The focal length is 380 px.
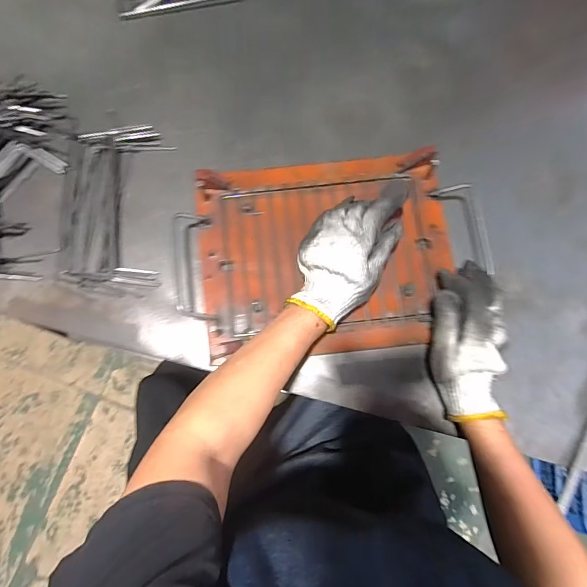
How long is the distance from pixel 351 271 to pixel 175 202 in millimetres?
251

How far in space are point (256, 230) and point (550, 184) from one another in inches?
15.18

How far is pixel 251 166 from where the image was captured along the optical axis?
0.527m

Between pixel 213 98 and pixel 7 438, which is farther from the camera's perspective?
pixel 7 438

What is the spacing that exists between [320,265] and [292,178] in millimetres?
160

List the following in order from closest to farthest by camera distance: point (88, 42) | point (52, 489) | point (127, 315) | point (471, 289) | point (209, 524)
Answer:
point (209, 524)
point (471, 289)
point (127, 315)
point (88, 42)
point (52, 489)

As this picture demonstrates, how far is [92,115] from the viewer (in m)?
0.543

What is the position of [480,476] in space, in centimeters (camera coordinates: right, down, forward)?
(19.2, 19.1, 38.4)

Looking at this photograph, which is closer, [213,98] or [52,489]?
[213,98]

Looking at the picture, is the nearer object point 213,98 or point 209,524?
point 209,524

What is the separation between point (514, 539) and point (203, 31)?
2.417 feet

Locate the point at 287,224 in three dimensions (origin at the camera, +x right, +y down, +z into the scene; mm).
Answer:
(-9, -83, 493)

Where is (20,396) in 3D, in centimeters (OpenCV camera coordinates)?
(-82.6, 31.3, 109.1)

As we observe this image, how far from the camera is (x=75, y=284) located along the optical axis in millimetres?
474

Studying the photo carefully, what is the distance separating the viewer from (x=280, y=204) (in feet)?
1.639

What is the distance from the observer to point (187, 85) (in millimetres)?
568

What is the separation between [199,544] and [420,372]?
12.86 inches

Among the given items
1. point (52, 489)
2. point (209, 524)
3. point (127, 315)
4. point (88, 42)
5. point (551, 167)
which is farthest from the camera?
point (52, 489)

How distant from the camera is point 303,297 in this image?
1.346 feet

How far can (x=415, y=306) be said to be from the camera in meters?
0.470

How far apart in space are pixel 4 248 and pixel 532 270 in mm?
666

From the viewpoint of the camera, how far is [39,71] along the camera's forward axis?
0.557 m

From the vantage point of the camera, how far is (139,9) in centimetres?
60.6
